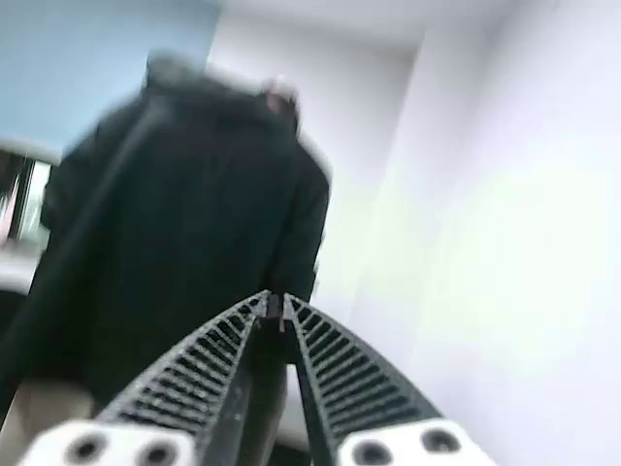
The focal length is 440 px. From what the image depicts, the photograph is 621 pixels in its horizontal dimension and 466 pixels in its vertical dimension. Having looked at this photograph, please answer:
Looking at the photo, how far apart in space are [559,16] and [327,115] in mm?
1078

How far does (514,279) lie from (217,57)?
5.838ft

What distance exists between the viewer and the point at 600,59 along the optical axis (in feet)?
3.937

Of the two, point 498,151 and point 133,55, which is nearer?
point 498,151

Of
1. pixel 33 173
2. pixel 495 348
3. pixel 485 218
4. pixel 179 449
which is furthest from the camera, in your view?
pixel 33 173

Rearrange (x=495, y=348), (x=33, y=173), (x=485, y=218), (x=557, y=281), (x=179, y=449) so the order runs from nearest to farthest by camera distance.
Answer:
(x=179, y=449) < (x=557, y=281) < (x=495, y=348) < (x=485, y=218) < (x=33, y=173)

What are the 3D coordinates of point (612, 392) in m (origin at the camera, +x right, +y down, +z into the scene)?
(0.601, 0.323, 0.861)

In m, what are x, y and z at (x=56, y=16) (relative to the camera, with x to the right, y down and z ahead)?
(-1.275, -1.082, 2.255)

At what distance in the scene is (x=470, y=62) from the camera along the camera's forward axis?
2.047 meters

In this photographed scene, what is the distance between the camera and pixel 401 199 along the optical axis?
6.522 feet

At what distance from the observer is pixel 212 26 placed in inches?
90.25

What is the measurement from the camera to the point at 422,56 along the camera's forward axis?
2085 millimetres

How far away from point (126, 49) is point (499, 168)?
1.871 m

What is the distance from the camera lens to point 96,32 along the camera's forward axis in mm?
2257

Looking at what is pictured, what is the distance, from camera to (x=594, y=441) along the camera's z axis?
87.0 centimetres

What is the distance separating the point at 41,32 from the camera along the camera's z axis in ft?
7.349

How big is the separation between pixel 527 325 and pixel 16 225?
82.08 inches

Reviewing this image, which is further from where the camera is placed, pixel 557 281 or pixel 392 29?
pixel 392 29

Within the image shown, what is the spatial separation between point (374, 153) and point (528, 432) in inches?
56.68

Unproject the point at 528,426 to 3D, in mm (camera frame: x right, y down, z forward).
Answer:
(540, 484, 1075)

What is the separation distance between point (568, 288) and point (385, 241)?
0.929 meters

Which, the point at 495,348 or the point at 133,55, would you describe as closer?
the point at 495,348

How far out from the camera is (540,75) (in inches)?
58.47
